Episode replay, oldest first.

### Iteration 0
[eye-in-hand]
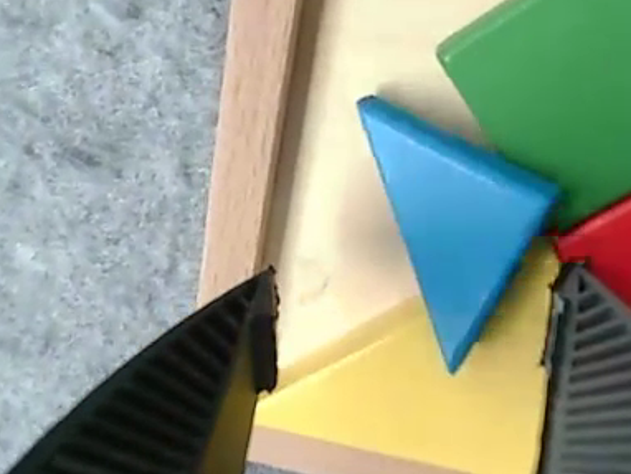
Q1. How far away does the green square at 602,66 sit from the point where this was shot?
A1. The camera is 10.9cm from the green square at 602,66.

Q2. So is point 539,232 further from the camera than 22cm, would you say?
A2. no

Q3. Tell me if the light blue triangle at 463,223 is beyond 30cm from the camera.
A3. no

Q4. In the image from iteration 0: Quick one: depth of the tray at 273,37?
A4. Looks like 11.5cm.


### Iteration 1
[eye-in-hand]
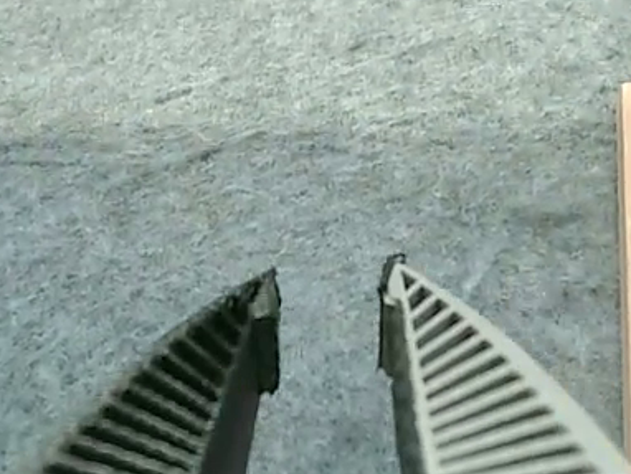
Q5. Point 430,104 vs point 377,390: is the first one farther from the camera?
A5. yes

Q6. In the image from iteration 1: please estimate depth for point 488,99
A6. About 21.8cm.

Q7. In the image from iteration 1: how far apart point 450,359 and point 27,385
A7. That's roughly 13.8cm.

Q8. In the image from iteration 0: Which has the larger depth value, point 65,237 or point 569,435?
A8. The more distant is point 65,237.

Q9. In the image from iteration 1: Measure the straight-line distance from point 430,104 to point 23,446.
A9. 14.4cm

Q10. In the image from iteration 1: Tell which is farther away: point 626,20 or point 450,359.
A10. I'd go with point 626,20.

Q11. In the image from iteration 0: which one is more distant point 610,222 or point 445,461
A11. The more distant is point 445,461.

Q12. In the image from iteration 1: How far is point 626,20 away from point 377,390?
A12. Roughly 13.5cm.

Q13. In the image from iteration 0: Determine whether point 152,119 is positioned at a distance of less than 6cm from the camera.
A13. no

